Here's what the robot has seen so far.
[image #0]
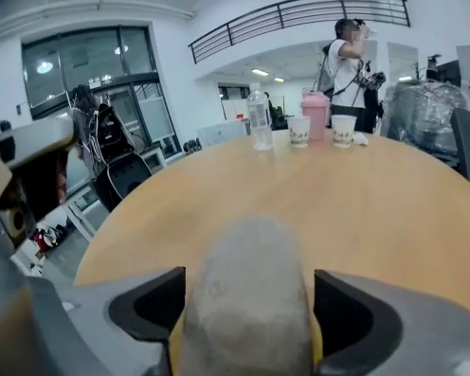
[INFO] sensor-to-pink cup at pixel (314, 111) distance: 388mm.
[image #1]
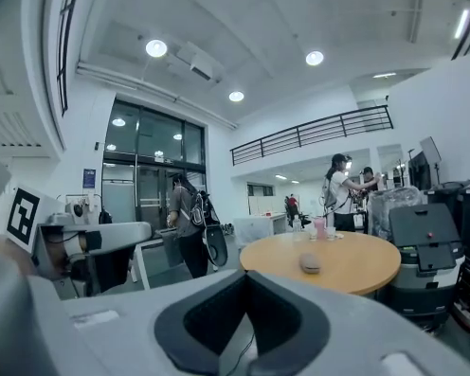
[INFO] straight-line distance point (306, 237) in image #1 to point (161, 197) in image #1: 4173mm.
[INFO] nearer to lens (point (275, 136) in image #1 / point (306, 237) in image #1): Point (306, 237) in image #1.
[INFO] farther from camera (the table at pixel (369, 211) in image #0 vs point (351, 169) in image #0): Point (351, 169) in image #0.
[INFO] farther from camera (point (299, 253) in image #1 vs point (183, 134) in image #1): Point (183, 134) in image #1.
